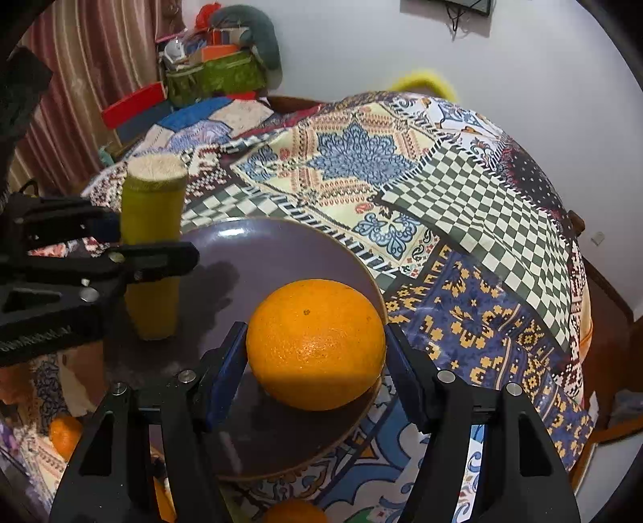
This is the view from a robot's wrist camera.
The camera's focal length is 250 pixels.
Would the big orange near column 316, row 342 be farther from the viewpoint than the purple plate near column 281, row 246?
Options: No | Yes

No

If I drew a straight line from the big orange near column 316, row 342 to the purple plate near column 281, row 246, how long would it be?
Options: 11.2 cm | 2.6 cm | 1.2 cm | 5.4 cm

11.2 cm

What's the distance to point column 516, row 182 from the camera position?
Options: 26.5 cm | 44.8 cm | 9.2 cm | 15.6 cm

26.5 cm

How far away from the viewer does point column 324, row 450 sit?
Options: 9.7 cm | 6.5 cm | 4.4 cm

9.7 cm

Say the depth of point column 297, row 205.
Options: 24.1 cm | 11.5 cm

24.1 cm

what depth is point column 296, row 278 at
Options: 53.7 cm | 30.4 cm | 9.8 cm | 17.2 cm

17.2 cm

